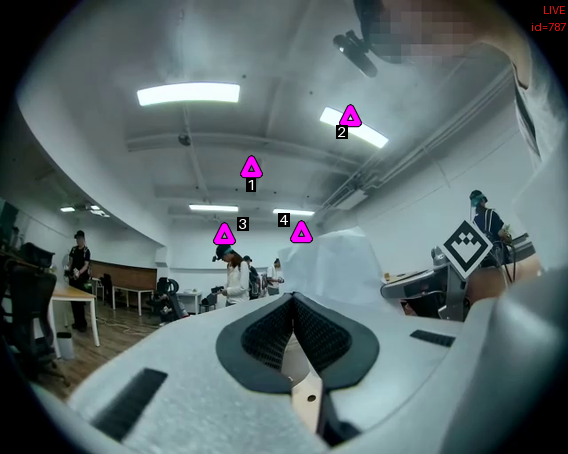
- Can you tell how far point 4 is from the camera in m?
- 5.19 m.
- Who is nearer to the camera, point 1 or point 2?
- Point 2.
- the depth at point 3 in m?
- 4.25 m.
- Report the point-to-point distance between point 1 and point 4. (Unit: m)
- 3.13 m.
